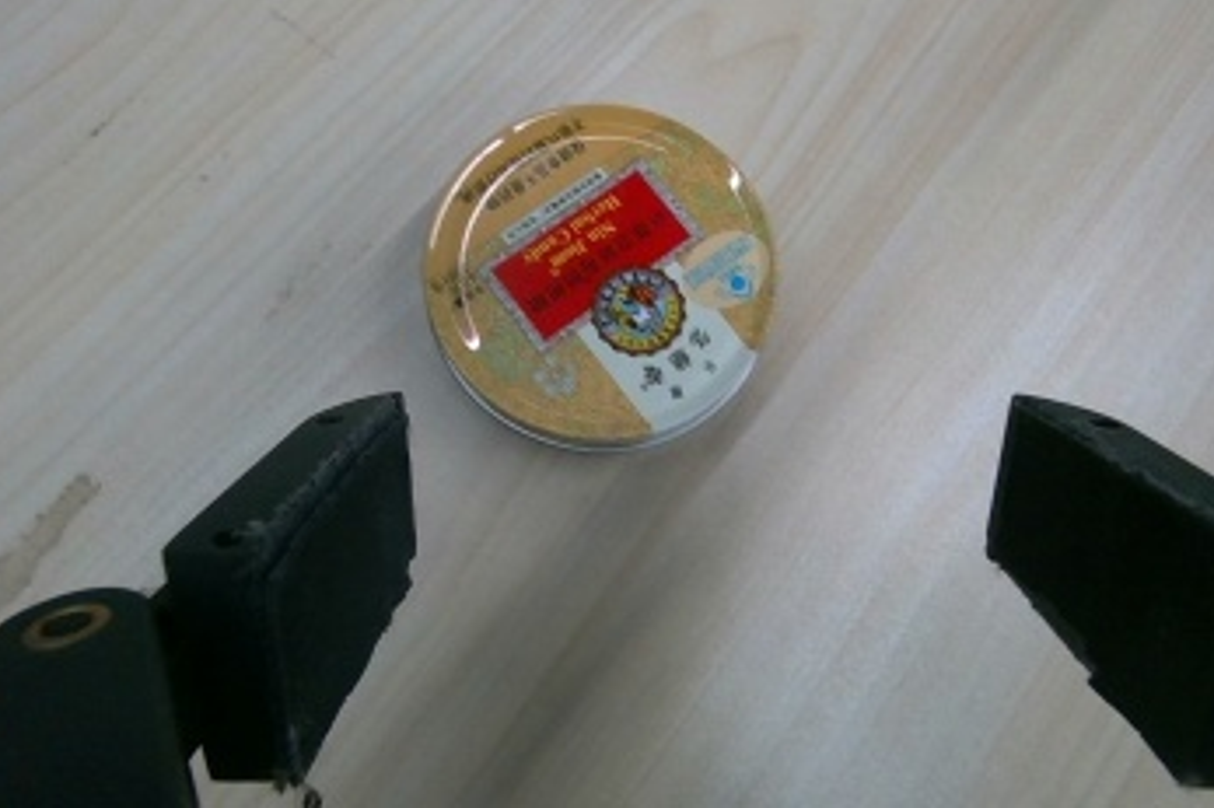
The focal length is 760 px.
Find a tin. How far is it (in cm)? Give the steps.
Location: (600, 278)
Edge pixels: (425, 278), (774, 278)
Span in pixels = 774 - 425 = 349 px
Physical span: about 6.8 cm
Depth = focal length * physical span / span in pixels = 760 * 6.8 / 349 = 14.8 cm
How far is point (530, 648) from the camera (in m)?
0.156
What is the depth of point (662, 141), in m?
0.155
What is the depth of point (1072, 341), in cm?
17.9
